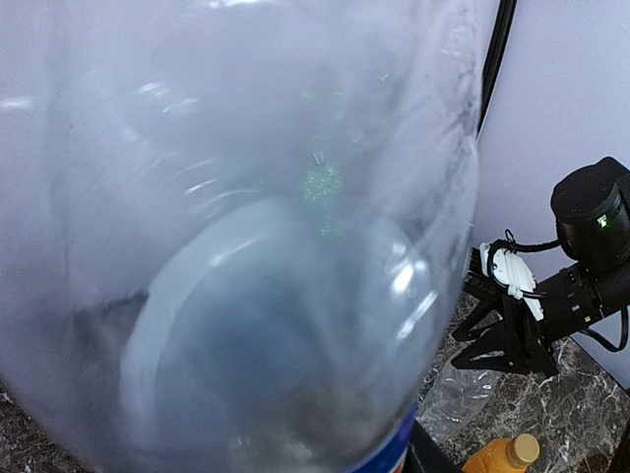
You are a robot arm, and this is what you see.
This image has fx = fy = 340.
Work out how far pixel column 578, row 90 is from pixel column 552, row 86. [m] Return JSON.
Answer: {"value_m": 0.064}
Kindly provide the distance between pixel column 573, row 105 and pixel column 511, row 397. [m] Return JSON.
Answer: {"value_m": 0.607}
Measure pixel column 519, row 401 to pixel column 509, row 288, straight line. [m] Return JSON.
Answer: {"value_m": 0.365}
